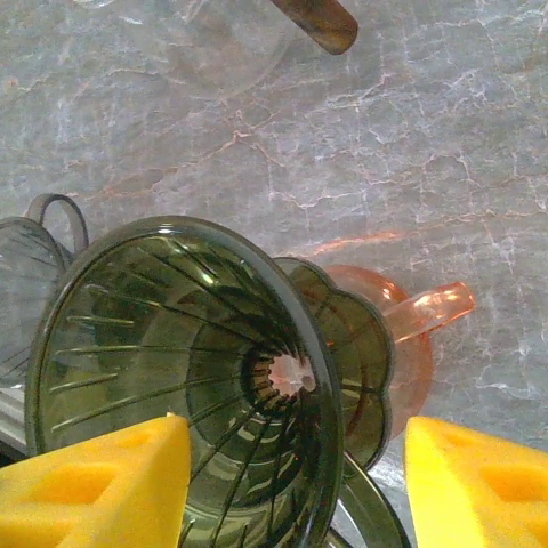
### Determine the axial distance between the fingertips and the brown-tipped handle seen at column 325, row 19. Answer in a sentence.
In the gripper's forward direction, the gap from the tips to the brown-tipped handle seen at column 325, row 19 measures 19.4 cm.

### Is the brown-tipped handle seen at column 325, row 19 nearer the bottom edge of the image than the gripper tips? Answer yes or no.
No.

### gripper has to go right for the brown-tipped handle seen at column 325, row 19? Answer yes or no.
Yes.

